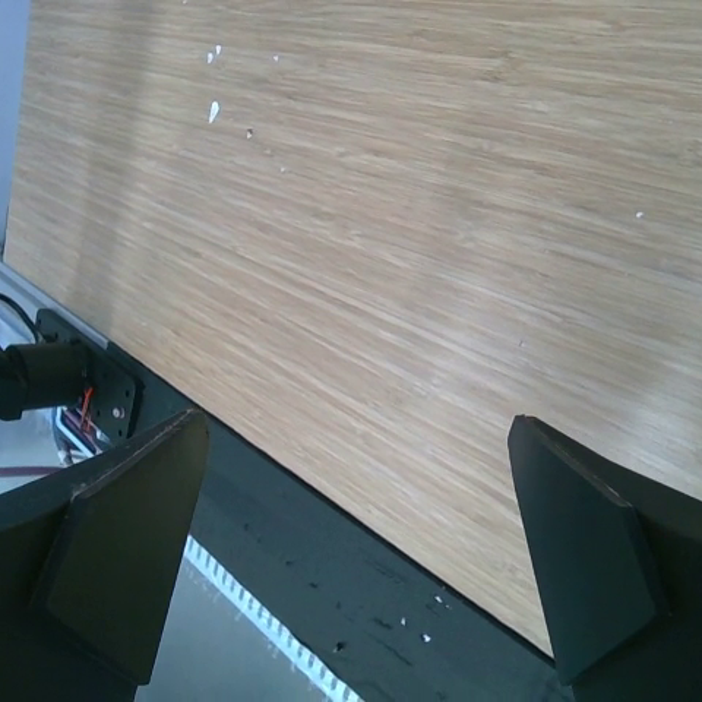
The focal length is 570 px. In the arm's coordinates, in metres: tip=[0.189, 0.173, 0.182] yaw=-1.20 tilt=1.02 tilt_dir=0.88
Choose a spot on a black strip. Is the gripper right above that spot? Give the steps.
Black strip: pixel (338, 585)
Going straight down, the gripper lands at: (570, 379)
Gap right in the image: about -0.149 m
Gap up in the image: about -0.147 m
Image right, in the arm's axes = (cos(yaw), sin(yaw)) = (cos(-1.20), sin(-1.20)) = (0.362, -0.932)
Image up, in the arm's axes = (-sin(yaw), cos(yaw)) = (0.932, 0.362)
Move = gap right * image right + gap up * image up = -0.149 * (0.362, -0.932) + (-0.147) * (0.932, 0.362) = (-0.191, 0.086) m
Goal = tip + move = (0.189, 0.173) + (-0.191, 0.086) = (-0.002, 0.259) m
Length of the move = sqrt((-0.191)^2 + 0.086^2) = 0.209 m
Lined up (within 0.02 m)? 0.209 >= 0.02, so no
